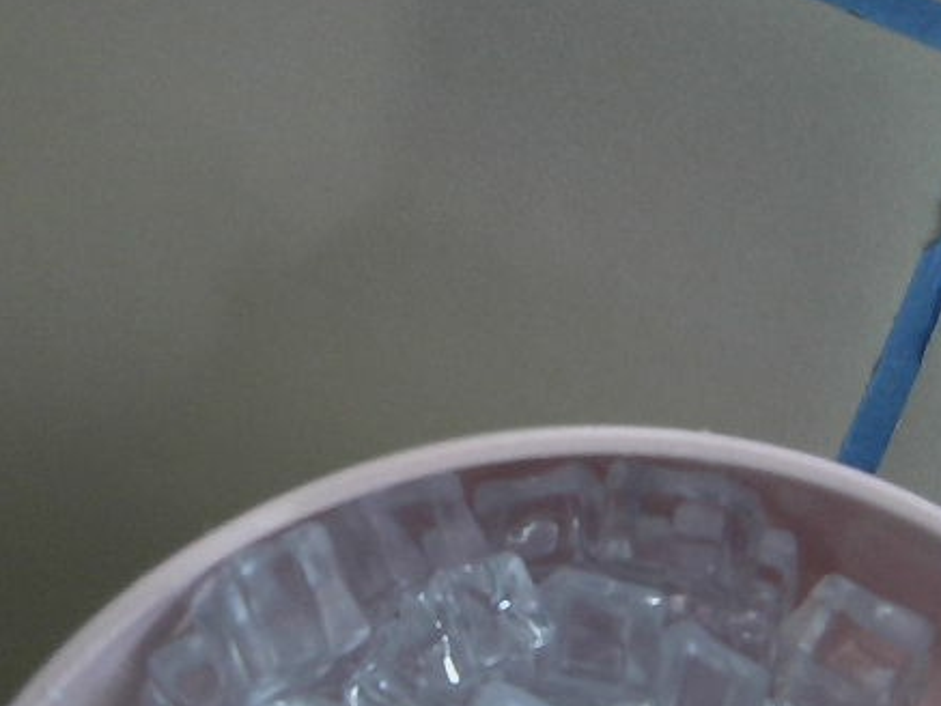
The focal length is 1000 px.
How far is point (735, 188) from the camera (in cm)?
22.6
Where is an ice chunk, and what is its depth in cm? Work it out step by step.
Pixel: (535, 515)
Endpoints: (486, 533), (602, 508)
Apparent size = √((602 − 486)² + (533 − 508)²) = 119 px
Actual size ≈ 2.2 cm
Distance from the camera = focal length × actual size / apparent size = 1000 × 2.2 / 119 = 18.5 cm
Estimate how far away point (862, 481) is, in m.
0.132
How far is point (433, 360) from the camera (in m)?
0.226
